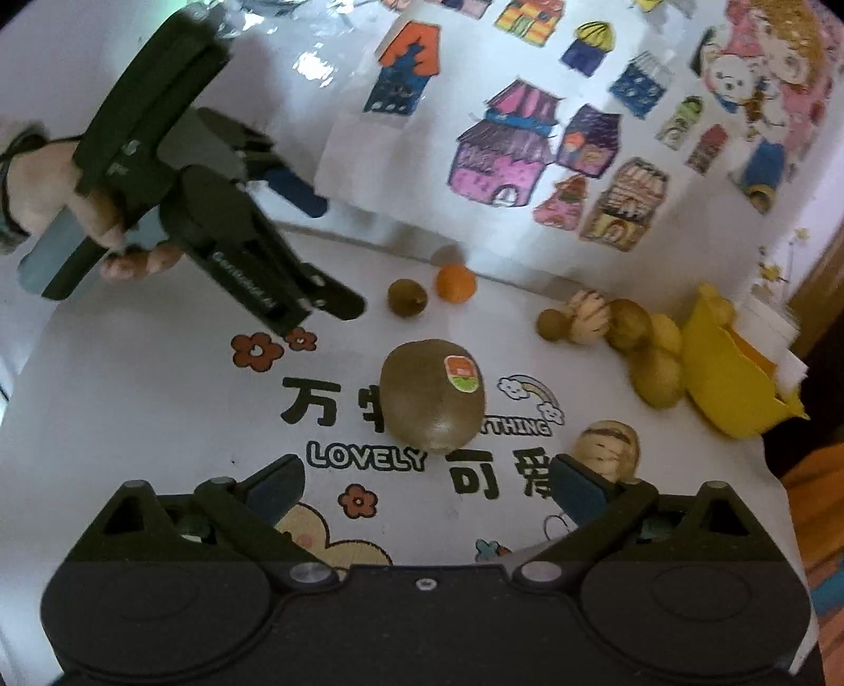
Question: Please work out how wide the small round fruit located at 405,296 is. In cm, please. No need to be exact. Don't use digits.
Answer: Three centimetres

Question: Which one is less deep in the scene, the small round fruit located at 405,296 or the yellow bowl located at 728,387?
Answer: The small round fruit

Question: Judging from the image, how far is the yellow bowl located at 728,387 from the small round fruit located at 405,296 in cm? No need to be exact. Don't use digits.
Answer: Thirty-five centimetres

